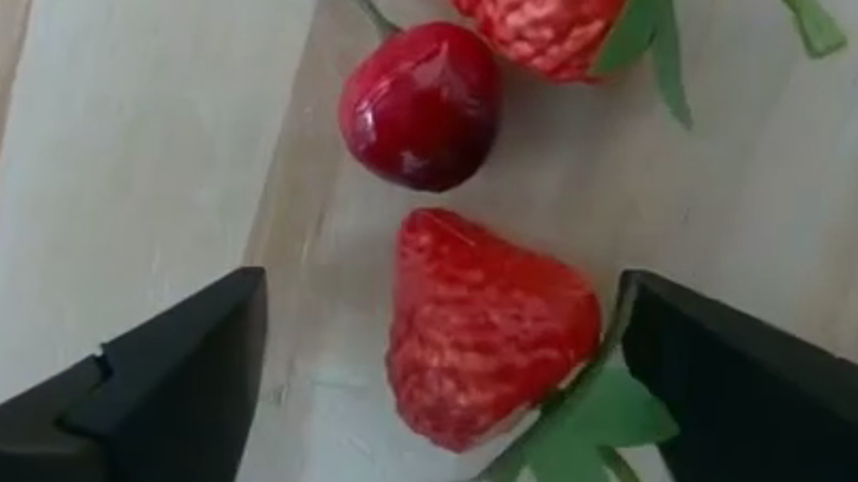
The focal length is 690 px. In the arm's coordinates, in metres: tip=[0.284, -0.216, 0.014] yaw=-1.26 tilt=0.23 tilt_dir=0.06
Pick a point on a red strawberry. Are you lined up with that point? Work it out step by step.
Red strawberry: pixel (487, 329)
Spot straight below the gripper: (445, 299)
Offset right in the picture ≈ 0.003 m
Offset up in the picture ≈ 0.001 m
Picture right, in the arm's axes = (cos(yaw), sin(yaw)) = (cos(-1.26), sin(-1.26)) = (0.306, -0.952)
Picture up, in the arm's axes = (-sin(yaw), cos(yaw)) = (0.952, 0.306)
Move = offset right × picture right + offset up × picture up = 0.003 × (0.306, -0.952) + 0.001 × (0.952, 0.306) = (0.002, -0.003) m
Goal = tip + move = (0.284, -0.216) + (0.002, -0.003) = (0.286, -0.219) m
Length of the move = √(0.002² + (-0.003)²) = 0.004 m
Lined up (within 0.02 m)? 0.004 < 0.02, so yes
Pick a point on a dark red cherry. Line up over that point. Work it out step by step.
Dark red cherry: pixel (421, 107)
Spot straight below the gripper: (445, 299)
Offset right in the picture ≈ -0.005 m
Offset up in the picture ≈ 0.031 m
Picture right, in the arm's axes = (cos(yaw), sin(yaw)) = (cos(-1.26), sin(-1.26)) = (0.306, -0.952)
Picture up, in the arm's axes = (-sin(yaw), cos(yaw)) = (0.952, 0.306)
Move = offset right × picture right + offset up × picture up = -0.005 × (0.306, -0.952) + 0.031 × (0.952, 0.306) = (0.028, 0.014) m
Goal = tip + move = (0.284, -0.216) + (0.028, 0.014) = (0.312, -0.202) m
Length of the move = √(0.028² + 0.014²) = 0.031 m
Lined up to begin with (within 0.02 m)? 0.031 ≥ 0.02, so no
